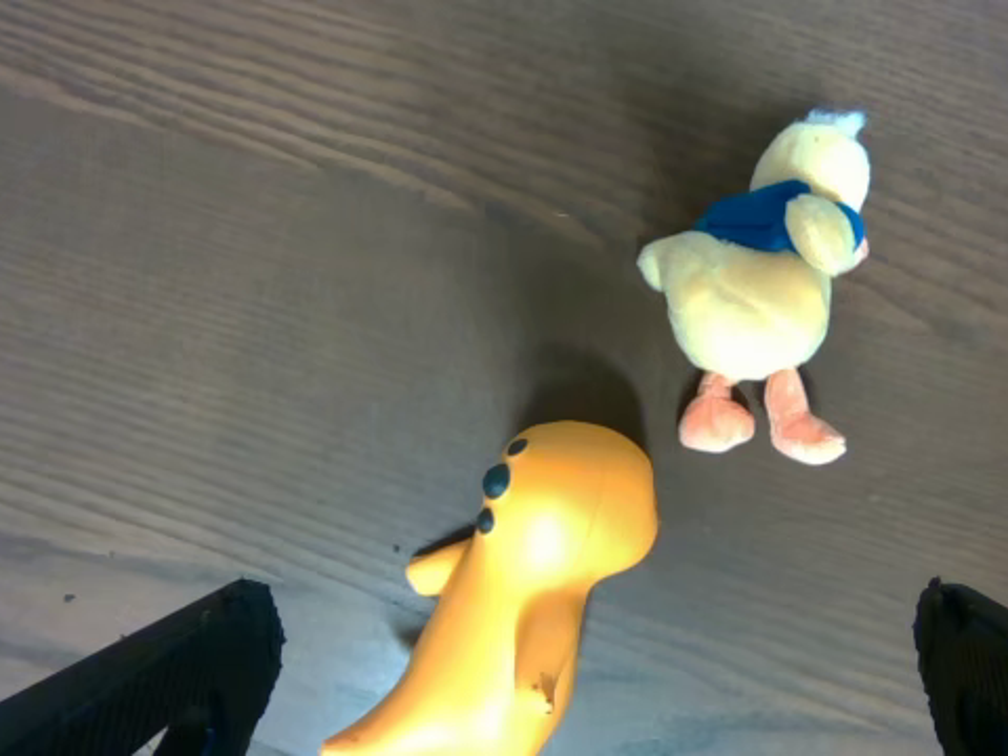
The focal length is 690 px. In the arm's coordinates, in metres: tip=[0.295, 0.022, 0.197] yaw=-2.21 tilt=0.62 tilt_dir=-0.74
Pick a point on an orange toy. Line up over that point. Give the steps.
Orange toy: at (475, 702)
Going straight down, the gripper lands at: (557, 540)
Gap right in the image ≈ -0.026 m
Gap up in the image ≈ -0.052 m
Image right, in the arm's axes = (cos(yaw), sin(yaw)) = (cos(-2.21), sin(-2.21)) = (-0.597, -0.803)
Image up, in the arm's axes = (-sin(yaw), cos(yaw)) = (0.803, -0.597)
Move = gap right × image right + gap up × image up = -0.026 × (-0.597, -0.803) + (-0.052) × (0.803, -0.597) = (-0.026, 0.052) m
Target = tip + move = (0.295, 0.022) + (-0.026, 0.052) = (0.269, 0.074) m
Distance to move = √((-0.026)² + 0.052²) = 0.058 m
Lined up before the move (within 0.02 m)? 0.058 ≥ 0.02, so no
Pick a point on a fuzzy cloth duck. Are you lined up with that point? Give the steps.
Fuzzy cloth duck: at (742, 271)
Going straight down, the gripper lands at: (557, 540)
Gap right in the image ≈ 0.067 m
Gap up in the image ≈ 0.097 m
Image right, in the arm's axes = (cos(yaw), sin(yaw)) = (cos(-2.21), sin(-2.21)) = (-0.597, -0.803)
Image up, in the arm's axes = (-sin(yaw), cos(yaw)) = (0.803, -0.597)
Move = gap right × image right + gap up × image up = 0.067 × (-0.597, -0.803) + 0.097 × (0.803, -0.597) = (0.038, -0.112) m
Target = tip + move = (0.295, 0.022) + (0.038, -0.112) = (0.333, -0.090) m
Distance to move = √(0.038² + (-0.112)²) = 0.118 m
Lined up (within 0.02 m)? 0.118 ≥ 0.02, so no
